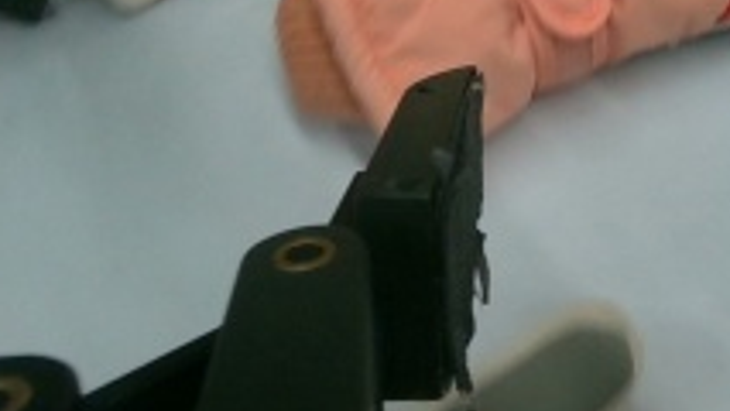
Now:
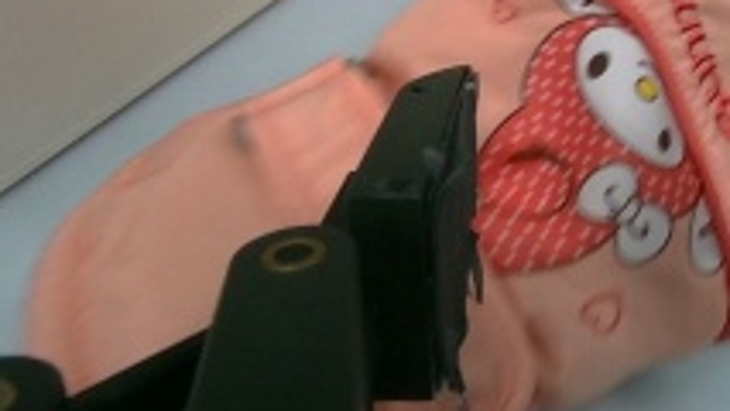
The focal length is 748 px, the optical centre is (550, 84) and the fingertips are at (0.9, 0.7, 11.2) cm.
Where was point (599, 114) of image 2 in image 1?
out of view
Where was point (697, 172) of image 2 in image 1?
out of view
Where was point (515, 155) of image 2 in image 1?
out of view
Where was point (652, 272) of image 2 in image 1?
out of view
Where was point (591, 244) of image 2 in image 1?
out of view
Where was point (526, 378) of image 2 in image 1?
[605, 5]
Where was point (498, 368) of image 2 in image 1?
out of view
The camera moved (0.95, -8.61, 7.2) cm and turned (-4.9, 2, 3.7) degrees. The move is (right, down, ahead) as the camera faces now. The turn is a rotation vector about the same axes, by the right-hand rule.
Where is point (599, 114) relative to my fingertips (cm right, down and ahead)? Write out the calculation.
Match in image 1: out of view, so can't triangulate
Estimated depth: about 12.6 cm
Right of the camera = (x - centre x) * depth / focal length = (599 - 550) * 12.6 / 748 = 0.8 cm
Down from the camera = (y - centre y) * depth / focal length = (114 - 84) * 12.6 / 748 = 0.5 cm
From the fingertips = (right, down, depth) - fingertips = (0.8, 0.5, 12.6) - (0.9, 0.7, 11.2) = (-0.1, -0.2, 1.4) cm
Would the fingertips close on that exact spot? maybe
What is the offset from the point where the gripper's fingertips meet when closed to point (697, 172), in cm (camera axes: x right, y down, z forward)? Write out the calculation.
Match in image 1: out of view, so can't triangulate
Estimated depth: about 12.6 cm
Right of the camera = (x - centre x) * depth / focal length = (697 - 550) * 12.6 / 748 = 2.5 cm
Down from the camera = (y - centre y) * depth / focal length = (172 - 84) * 12.6 / 748 = 1.5 cm
From the fingertips = (right, down, depth) - fingertips = (2.5, 1.5, 12.6) - (0.9, 0.7, 11.2) = (1.6, 0.8, 1.4) cm
Would the fingertips close on that exact spot? maybe
